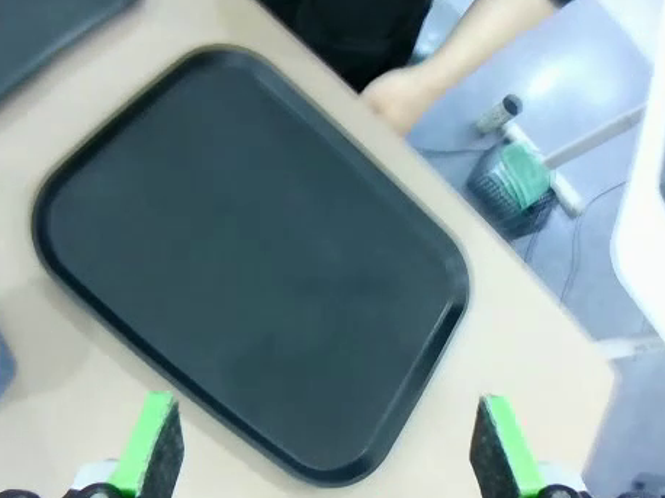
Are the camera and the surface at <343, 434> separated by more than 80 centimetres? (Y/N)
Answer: N.
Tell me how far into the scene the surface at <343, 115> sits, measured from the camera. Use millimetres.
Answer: 493 millimetres.
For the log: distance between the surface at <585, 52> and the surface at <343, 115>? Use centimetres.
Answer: 230.2 centimetres.
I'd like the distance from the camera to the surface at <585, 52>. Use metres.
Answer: 2.250 metres.
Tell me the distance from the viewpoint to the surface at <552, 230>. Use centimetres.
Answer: 176.8 centimetres.
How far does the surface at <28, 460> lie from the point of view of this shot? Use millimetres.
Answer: 305 millimetres.
